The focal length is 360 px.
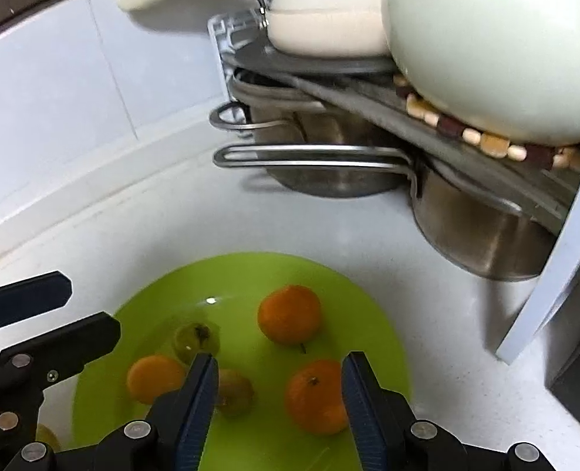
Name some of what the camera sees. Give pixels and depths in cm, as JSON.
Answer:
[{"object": "orange", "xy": [316, 396], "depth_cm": 17.1}, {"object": "lime-green plate", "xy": [368, 330], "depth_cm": 21.8}, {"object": "small green tomato", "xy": [194, 339], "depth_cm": 21.6}]

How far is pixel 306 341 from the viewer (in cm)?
23.0

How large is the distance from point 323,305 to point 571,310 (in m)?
0.20

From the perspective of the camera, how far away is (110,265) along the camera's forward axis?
0.32 m

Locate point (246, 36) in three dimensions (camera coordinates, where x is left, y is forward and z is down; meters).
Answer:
(0.047, 0.365, -0.227)

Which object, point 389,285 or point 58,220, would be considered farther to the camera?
point 58,220

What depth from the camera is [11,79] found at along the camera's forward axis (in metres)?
0.28

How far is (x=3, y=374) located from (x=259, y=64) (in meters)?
0.30

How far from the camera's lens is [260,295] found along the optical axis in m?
0.26

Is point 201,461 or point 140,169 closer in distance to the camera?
point 201,461

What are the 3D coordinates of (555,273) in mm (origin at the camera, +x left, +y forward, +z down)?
(-120, 131, 14)

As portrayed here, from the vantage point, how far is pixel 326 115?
280 mm

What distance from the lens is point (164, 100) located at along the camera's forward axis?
40.1cm

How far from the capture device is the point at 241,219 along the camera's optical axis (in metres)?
0.34

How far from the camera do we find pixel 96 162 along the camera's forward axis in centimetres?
38.6

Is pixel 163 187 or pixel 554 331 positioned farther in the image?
pixel 163 187

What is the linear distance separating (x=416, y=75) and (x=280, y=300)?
5.96 inches

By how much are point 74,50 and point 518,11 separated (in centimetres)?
39.9
